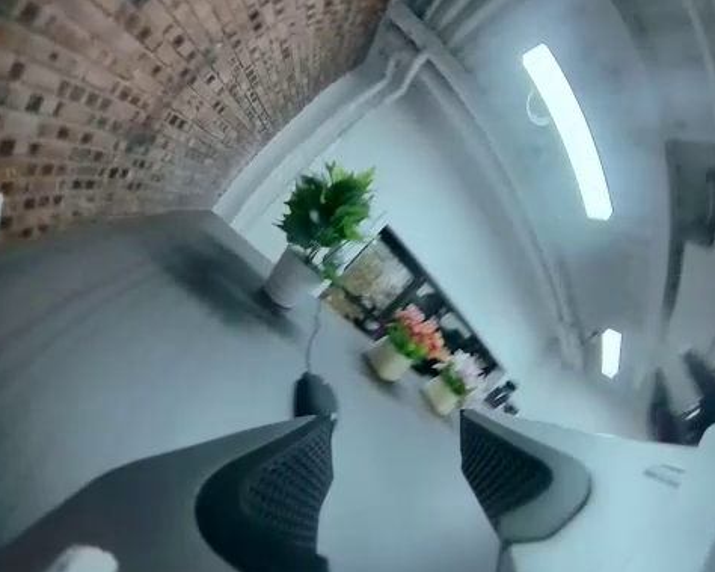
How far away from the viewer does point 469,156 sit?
232.5 centimetres

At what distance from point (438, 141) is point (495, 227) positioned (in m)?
1.35

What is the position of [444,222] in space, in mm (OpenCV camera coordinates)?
(1020, -781, 2578)

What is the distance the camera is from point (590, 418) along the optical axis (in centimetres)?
248.8

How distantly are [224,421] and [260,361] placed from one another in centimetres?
12.4

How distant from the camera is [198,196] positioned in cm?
166.0

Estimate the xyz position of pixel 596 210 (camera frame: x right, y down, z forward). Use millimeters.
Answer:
(1738, -630, 1125)

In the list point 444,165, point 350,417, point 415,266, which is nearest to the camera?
point 350,417

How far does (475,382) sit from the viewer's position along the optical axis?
67.1cm

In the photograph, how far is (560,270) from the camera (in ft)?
7.89

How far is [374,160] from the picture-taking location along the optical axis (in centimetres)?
220.8

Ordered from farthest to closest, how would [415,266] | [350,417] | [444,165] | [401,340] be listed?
[415,266]
[444,165]
[401,340]
[350,417]

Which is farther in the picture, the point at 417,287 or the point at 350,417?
the point at 417,287

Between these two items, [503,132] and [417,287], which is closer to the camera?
[503,132]

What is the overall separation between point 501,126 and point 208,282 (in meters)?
2.56

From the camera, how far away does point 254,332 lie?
0.36 m

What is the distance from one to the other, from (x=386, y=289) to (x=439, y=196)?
1.33 m

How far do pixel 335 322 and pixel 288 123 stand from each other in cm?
220.5

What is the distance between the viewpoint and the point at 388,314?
311.0 cm

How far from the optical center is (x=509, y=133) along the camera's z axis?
1883 millimetres

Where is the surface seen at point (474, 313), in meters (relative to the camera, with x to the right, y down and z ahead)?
(1.759, 0.393, 3.131)

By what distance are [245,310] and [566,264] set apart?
3.71 metres

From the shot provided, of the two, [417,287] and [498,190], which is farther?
[417,287]
